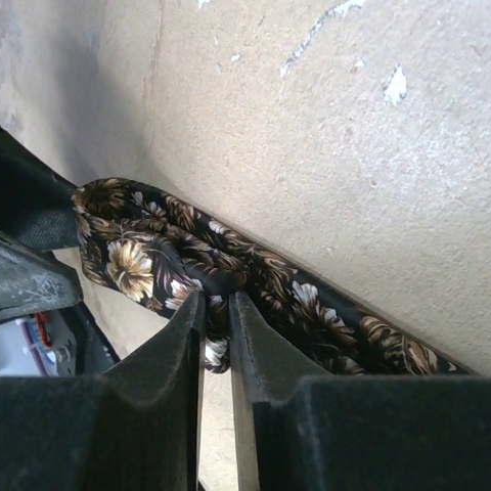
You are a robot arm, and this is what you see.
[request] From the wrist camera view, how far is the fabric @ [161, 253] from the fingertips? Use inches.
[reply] I'd put it at 1.0 inches.
